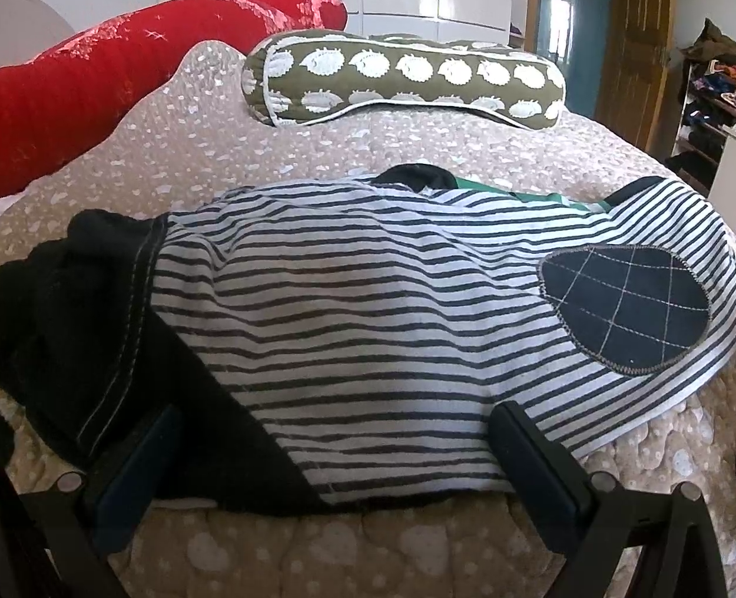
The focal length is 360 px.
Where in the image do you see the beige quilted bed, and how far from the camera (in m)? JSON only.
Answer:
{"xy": [339, 568], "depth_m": 0.074}

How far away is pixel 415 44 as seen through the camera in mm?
341

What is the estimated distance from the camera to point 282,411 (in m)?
0.101

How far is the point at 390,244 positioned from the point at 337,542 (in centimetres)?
10.4

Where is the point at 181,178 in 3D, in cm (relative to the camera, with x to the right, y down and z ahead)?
(-14.4, -9.5, 24.4)

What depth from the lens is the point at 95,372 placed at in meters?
0.087

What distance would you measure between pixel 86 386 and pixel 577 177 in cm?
37.8

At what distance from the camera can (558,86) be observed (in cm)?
35.8

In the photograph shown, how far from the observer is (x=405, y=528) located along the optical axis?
0.273 feet

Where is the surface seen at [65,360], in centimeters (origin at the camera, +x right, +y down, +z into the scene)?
(-9.4, 2.0, 8.3)

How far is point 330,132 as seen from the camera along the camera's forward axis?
1.077ft

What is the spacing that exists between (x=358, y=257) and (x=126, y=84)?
47.2cm

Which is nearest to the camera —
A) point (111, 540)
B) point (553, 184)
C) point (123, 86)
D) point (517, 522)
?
point (111, 540)

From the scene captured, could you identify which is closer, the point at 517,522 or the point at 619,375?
the point at 517,522

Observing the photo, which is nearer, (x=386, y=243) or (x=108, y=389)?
(x=108, y=389)

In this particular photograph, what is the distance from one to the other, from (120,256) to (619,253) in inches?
9.56

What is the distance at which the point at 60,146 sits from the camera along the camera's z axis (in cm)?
29.7

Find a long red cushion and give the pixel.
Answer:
(45, 114)

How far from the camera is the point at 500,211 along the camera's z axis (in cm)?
17.2

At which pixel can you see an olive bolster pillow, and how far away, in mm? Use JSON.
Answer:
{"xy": [404, 79], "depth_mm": 342}
